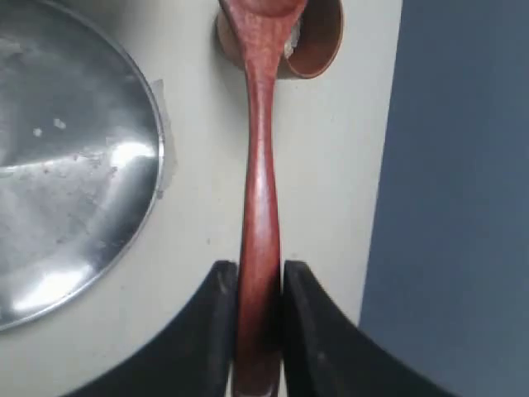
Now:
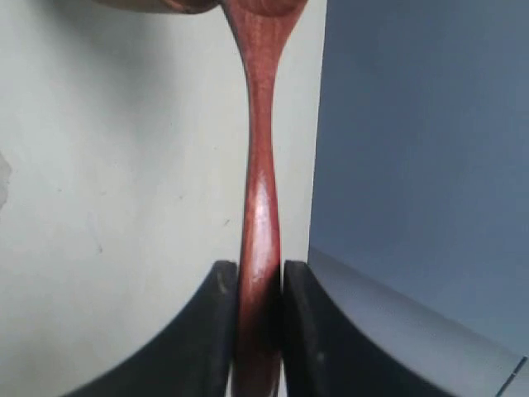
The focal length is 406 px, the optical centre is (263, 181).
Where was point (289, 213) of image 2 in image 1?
[348, 274]
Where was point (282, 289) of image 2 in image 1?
on the gripper
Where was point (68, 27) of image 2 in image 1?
[226, 94]
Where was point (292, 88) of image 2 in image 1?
[358, 162]
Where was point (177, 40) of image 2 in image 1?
[283, 112]
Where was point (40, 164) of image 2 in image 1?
[194, 173]
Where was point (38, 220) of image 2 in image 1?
[183, 210]
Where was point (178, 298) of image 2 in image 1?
hidden
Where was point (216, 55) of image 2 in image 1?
[306, 127]
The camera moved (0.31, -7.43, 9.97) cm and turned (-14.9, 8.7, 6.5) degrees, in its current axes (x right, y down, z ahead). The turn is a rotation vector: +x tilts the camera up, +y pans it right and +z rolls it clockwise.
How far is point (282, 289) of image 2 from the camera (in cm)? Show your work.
Match in image 1: it moves with the camera, so can't triangulate
Depth by eye ≈ 10.8 cm
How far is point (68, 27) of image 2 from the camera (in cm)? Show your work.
Match in image 1: (226, 94)
Lens distortion: small
Without the rotation = (226, 94) rotated by (14.9, -8.7, -6.5) degrees = (138, -21)
Disparity in x = 138 − 68 = 70 px
Pixels from centre = 138 − 263 = -125 px
Depth = (focal length × move right − pixels from centre × move ahead) ÷ disparity = (406 × 0.31 − (-125) × 9.97) ÷ 70 = (125.86 − (-1246.25)) ÷ 70 = 1372.11 ÷ 70 = 19.6 cm
